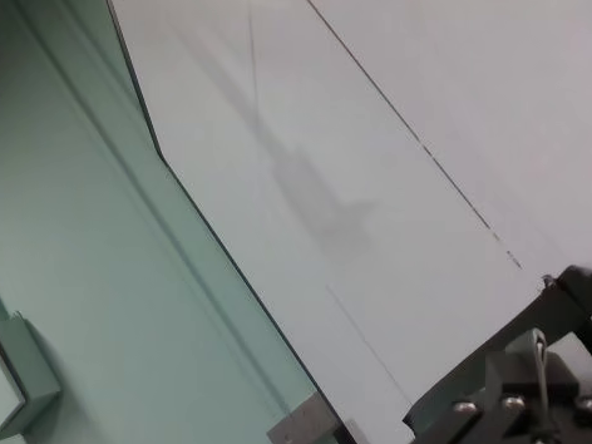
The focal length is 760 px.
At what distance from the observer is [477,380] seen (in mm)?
362

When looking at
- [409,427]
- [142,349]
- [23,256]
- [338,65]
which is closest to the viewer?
[338,65]

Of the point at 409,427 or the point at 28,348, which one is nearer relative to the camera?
the point at 409,427

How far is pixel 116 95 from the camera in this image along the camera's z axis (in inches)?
74.46

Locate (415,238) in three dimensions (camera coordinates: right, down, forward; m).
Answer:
(0.053, 0.007, 0.335)

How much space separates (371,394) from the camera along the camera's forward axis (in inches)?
24.60

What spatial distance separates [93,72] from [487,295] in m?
1.77

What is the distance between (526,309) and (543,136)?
8.6 centimetres

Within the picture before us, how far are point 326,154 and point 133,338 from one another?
5.300ft

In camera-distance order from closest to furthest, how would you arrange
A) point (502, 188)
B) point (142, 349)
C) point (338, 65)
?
1. point (502, 188)
2. point (338, 65)
3. point (142, 349)

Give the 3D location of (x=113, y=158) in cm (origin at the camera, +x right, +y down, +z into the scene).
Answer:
(-44.7, -15.5, 190.7)

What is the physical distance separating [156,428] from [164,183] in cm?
60.2

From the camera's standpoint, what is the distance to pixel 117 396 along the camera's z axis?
194.7 centimetres

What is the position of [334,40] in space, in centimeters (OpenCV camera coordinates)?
(1.5, -7.1, 29.9)

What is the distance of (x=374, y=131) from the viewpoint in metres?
0.31

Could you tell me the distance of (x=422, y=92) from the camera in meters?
0.26

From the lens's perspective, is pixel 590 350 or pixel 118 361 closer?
pixel 590 350

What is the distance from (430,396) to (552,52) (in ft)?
1.02

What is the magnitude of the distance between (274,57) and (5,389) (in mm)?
1841

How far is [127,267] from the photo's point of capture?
75.01 inches

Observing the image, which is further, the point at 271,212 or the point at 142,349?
the point at 142,349

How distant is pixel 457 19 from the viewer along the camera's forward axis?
21.5 cm

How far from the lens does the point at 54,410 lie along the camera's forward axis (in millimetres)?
2072
